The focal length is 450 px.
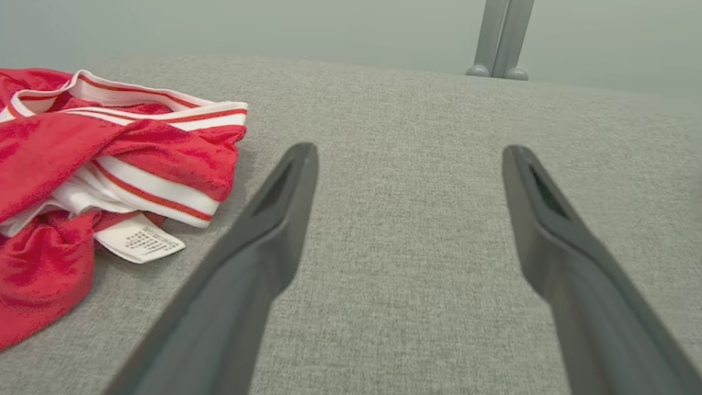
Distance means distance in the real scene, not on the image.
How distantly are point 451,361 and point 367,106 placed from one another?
0.20 meters

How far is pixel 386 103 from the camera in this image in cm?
34.3

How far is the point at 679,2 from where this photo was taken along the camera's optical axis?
1.984 feet

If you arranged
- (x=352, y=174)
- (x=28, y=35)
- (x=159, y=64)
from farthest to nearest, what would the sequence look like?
(x=28, y=35), (x=159, y=64), (x=352, y=174)

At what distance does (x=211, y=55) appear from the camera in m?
0.42

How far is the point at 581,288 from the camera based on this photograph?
0.226 feet

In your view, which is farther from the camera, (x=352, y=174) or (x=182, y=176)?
(x=352, y=174)

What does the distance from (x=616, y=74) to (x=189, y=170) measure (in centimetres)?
73.1

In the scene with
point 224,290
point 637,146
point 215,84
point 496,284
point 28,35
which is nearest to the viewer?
point 224,290

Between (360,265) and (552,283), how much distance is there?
0.15m

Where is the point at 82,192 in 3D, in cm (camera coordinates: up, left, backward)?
(0.3, 12.1, -21.5)

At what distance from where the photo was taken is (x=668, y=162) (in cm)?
29.1

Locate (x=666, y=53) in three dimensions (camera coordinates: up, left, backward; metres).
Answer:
(0.233, -0.518, -0.661)

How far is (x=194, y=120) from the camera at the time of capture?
252 mm

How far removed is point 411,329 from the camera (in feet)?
0.66

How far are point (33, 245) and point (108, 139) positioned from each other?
0.174 ft

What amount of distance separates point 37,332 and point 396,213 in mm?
167

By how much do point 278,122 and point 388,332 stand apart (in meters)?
0.17

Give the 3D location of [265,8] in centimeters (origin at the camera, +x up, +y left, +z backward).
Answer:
(29.1, 13.3, -67.5)

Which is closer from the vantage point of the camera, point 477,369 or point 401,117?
point 477,369

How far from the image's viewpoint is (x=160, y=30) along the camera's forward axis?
712 millimetres

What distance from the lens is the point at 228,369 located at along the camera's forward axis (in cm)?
7.0

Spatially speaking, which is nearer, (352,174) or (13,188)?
(13,188)
